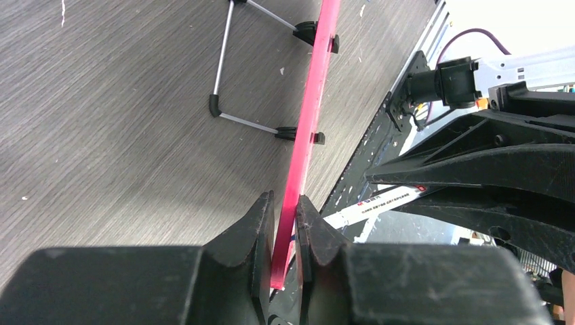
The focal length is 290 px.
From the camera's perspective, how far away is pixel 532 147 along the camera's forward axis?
11.9 centimetres

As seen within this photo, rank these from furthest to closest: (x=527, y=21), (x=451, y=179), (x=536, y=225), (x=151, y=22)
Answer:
(x=527, y=21) → (x=151, y=22) → (x=451, y=179) → (x=536, y=225)

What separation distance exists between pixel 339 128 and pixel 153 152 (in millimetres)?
292

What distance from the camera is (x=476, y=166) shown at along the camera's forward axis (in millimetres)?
142

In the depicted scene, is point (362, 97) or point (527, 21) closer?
point (362, 97)

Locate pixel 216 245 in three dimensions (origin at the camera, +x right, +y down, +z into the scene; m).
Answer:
(-0.020, 0.023, 0.082)

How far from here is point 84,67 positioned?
0.257 m

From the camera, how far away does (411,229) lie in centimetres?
63.6

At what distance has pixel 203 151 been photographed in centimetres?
33.1

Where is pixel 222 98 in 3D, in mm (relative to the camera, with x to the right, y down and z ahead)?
(-77, -78, 345)

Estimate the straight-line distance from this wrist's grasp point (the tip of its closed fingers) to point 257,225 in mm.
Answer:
50

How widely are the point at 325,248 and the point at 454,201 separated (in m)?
0.116

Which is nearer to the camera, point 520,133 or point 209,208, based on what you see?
point 520,133

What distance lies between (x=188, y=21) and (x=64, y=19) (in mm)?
112

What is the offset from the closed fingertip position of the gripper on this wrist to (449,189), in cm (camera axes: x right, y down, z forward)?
(9.9, -0.3, 2.3)

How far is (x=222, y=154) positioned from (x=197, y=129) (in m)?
0.041

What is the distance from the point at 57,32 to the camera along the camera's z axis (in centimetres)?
24.5

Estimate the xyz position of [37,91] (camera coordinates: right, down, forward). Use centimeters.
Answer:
(-20.4, -6.0, 23.7)

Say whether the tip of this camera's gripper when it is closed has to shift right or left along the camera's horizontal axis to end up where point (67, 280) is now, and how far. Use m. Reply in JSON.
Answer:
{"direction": "left", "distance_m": 0.022}

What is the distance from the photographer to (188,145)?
1.047 ft

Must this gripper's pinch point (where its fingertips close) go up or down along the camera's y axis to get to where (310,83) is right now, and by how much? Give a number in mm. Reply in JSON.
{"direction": "up", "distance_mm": 53}

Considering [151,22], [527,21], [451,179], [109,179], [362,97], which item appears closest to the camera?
[451,179]

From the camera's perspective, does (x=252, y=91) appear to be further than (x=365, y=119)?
No

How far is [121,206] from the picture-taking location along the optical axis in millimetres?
278

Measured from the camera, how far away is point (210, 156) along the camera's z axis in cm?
33.6

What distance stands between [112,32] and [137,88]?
53 millimetres

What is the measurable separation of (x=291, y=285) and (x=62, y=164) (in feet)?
1.026
